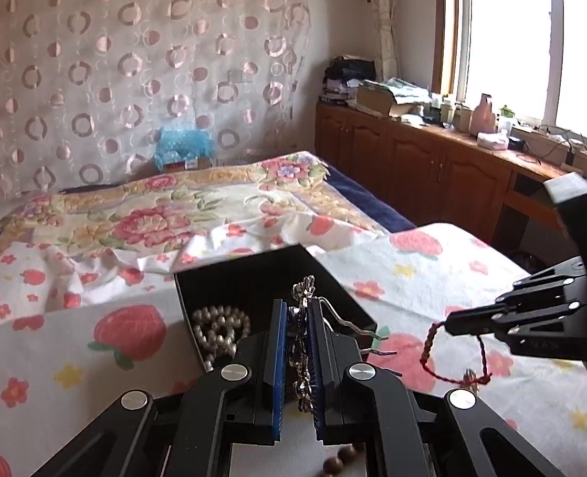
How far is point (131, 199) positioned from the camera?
3.821 ft

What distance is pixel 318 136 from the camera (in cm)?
230.5

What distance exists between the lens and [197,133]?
76.13 inches

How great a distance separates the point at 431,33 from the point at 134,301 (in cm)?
217.6

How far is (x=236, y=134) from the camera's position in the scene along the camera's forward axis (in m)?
2.06

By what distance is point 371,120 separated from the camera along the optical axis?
1804 mm

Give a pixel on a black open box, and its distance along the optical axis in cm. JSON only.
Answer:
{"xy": [245, 271], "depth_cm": 30.7}

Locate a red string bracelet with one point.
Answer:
[453,358]

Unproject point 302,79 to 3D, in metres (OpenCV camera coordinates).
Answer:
(0.063, -1.123, 2.087)

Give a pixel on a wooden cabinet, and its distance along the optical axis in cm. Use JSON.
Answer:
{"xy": [429, 166], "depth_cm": 149.9}

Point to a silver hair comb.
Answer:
[299,341]

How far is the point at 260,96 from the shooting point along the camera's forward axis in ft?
6.58

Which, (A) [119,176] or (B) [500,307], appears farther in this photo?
(A) [119,176]

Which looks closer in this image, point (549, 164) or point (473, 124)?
point (549, 164)

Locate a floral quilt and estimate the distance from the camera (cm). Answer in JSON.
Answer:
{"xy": [172, 213], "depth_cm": 109.7}

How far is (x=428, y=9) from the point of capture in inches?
61.84

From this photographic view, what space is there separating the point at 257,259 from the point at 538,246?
1.71 m

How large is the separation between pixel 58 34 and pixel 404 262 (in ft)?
6.85

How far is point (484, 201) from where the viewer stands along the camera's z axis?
1258mm

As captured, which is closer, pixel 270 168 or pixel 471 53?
pixel 270 168

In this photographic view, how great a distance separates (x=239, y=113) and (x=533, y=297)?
2.08 metres

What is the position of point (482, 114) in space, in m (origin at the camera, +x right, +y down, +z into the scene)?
(0.971, -0.628, 1.365)

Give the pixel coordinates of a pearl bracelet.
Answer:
(219,329)
